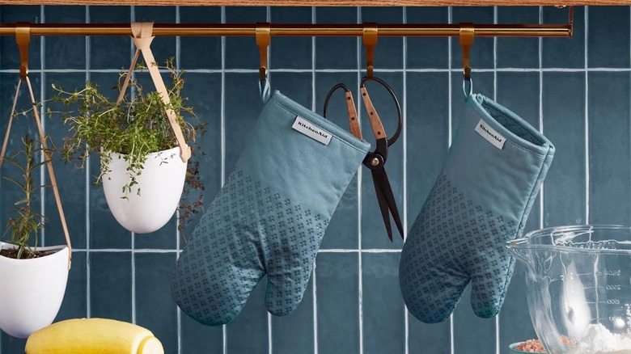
How much does the scissors @ (380, 147) measure along its longest side? Answer: 0.22 m or so.
How far does the teal oven mitt @ (268, 214) lie from the point of view of this shot? Answer: The teal oven mitt @ (268, 214) sits about 1.67 m away.
For a two-finger grasp, how wide is the ceramic plant pot @ (151, 190)? Answer: Roughly 0.11 m.
Camera-to-leather hanging loop on rail @ (154, 71) range? Answer: I'd estimate 1.72 m.
Please tell me how long the white fabric tag @ (311, 130) is. Answer: That's around 0.05 m.
distance camera the ceramic plant pot @ (151, 190) Answer: About 1.71 m from the camera.
What's the real length of the teal oven mitt @ (268, 214), longest dimension? Answer: Somewhere around 0.30 m.
